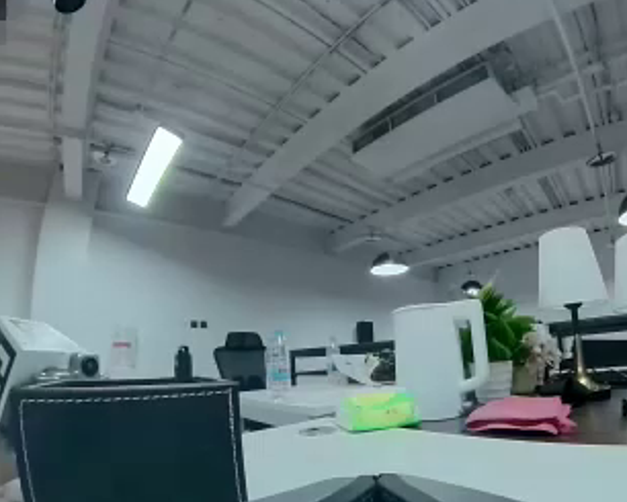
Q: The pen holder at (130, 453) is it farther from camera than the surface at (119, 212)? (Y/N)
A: N
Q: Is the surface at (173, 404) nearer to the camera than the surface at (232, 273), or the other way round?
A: the surface at (173, 404)
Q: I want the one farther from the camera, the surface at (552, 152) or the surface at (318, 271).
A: the surface at (318, 271)
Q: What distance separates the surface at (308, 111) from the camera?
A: 2.76 m
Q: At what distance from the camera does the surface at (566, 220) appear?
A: 3.62 m
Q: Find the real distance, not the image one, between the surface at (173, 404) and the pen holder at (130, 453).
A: 0.04 m
